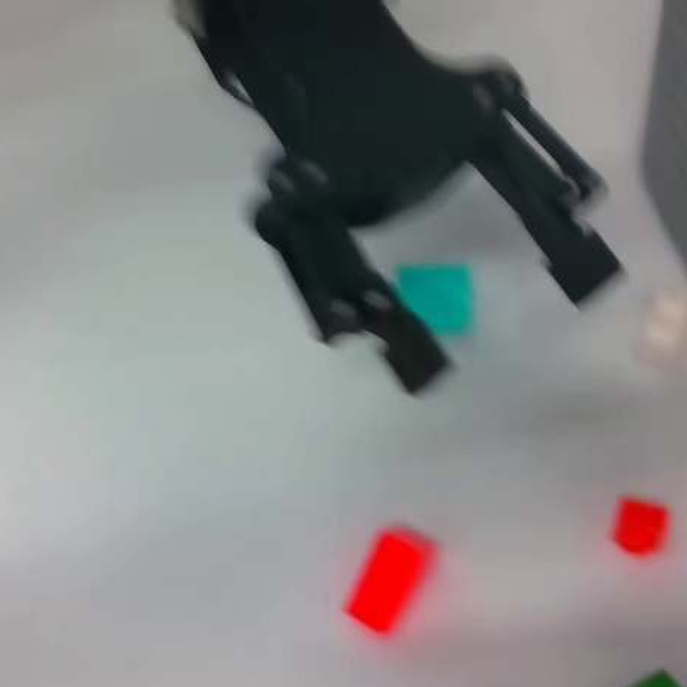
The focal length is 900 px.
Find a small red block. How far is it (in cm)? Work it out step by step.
Location: (401, 554)
Edge pixels: (361, 623), (414, 533)
Apparent span = √((414 - 361)² + (623 - 533)²) = 104 px
Real span ≈ 3.6 cm
Depth = focal length × real span / apparent span = 900 × 3.6 / 104 = 31.2 cm
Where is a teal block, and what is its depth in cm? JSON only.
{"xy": [434, 291], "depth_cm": 38.1}
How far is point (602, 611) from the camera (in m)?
0.300
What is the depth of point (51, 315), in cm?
43.8
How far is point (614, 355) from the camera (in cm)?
36.0
